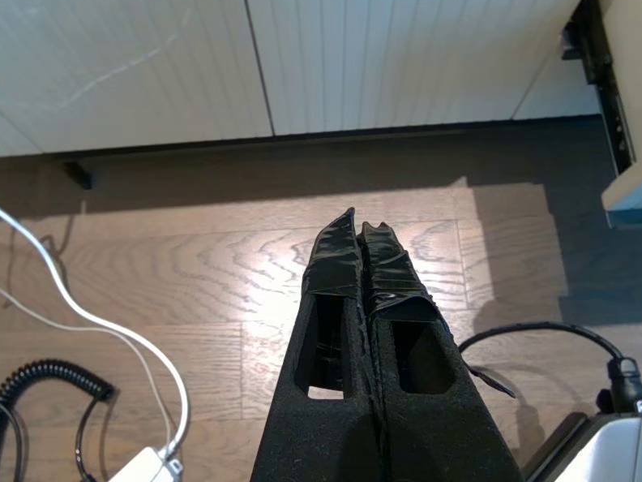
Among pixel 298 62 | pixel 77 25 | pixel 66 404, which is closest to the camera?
pixel 77 25

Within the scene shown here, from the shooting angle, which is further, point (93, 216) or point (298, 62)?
point (93, 216)

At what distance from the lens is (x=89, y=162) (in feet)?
2.748

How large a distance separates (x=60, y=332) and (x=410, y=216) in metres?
0.551

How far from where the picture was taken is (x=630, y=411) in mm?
498

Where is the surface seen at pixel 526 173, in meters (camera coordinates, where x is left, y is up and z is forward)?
(-0.313, 0.103, 0.816)

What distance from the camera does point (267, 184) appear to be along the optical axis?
82.5cm

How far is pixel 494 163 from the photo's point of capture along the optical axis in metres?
0.823

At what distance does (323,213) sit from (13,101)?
0.431 metres

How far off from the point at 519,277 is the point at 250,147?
0.453m

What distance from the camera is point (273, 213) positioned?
81.1 cm

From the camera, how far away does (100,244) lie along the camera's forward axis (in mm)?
798

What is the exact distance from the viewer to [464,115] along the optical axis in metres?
0.685

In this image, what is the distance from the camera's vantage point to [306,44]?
1.744ft

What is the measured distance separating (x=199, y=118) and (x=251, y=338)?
31.4 centimetres

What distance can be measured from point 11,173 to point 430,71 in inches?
26.40

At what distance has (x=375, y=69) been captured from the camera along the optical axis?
22.82 inches

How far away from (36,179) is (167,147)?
249 mm

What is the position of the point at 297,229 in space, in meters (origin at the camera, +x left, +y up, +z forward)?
(0.037, 0.017, 0.803)

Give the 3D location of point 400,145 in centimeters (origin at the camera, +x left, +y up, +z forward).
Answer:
(-12.3, 14.9, 83.9)

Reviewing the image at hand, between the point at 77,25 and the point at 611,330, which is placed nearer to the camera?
the point at 77,25

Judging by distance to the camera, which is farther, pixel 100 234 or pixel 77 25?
pixel 100 234

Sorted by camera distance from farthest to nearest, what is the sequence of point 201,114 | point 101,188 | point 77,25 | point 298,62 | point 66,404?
point 101,188, point 66,404, point 201,114, point 298,62, point 77,25
